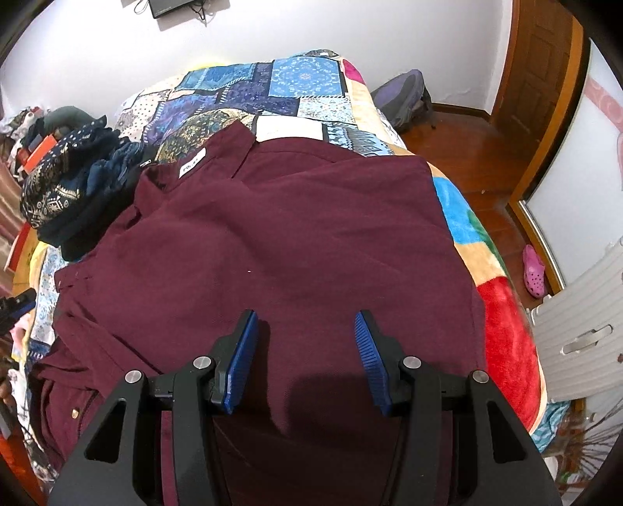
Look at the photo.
The distance between the lens and the backpack at <405, 97> is 103 cm.
Checking the patchwork bedspread at <296, 86> against the maroon shirt at <273, 234>, the farther from the camera turns out to be the patchwork bedspread.
From the viewpoint of this photo, the spot at pixel <395, 84> is 102 cm away.
